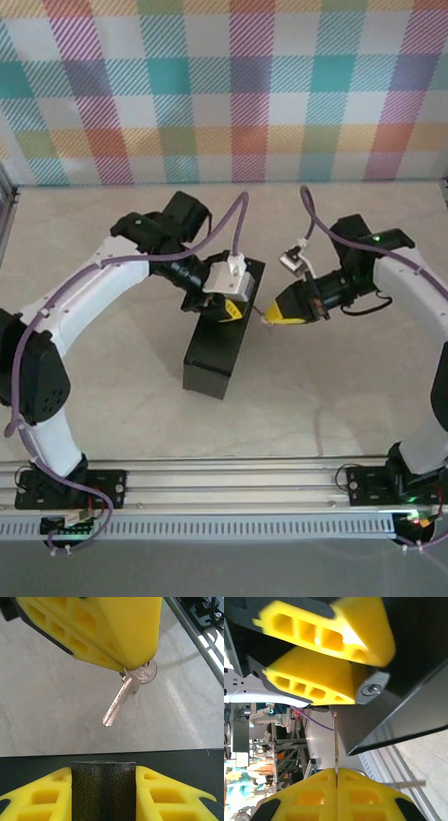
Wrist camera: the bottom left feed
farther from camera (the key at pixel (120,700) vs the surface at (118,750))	the surface at (118,750)
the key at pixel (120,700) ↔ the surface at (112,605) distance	3.6 cm
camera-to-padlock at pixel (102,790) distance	8.3 cm
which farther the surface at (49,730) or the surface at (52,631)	the surface at (49,730)
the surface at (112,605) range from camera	5.9 cm
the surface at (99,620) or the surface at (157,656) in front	the surface at (99,620)
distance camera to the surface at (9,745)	30.3 cm
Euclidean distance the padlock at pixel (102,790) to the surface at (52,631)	8.0 cm
